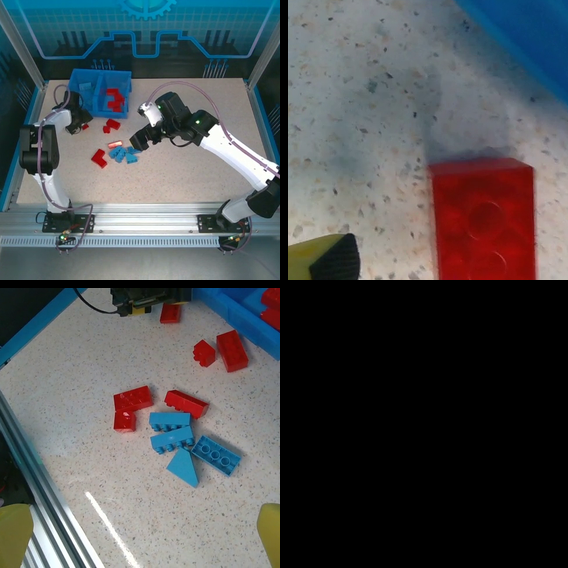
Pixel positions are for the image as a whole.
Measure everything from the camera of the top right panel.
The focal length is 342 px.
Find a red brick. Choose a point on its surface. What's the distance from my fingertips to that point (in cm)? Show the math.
Where the fingertips would meet: pixel (478, 253), depth ≈ 9.3 cm
Red brick: pixel (483, 254), depth ≈ 10.5 cm
Ahead = object depth − fingertip depth = 10.5 − 9.3 = 1.2 cm
Right of the fingertips ≈ 0.2 cm
Down from the fingertips ≈ 0.5 cm
Straight-line distance = √(ahead² + right² + down²) = √(1.2² + 0.2² + 0.5²) = 1.3 cm
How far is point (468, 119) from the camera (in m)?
0.12
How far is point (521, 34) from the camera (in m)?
0.09
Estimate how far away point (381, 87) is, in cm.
11.6
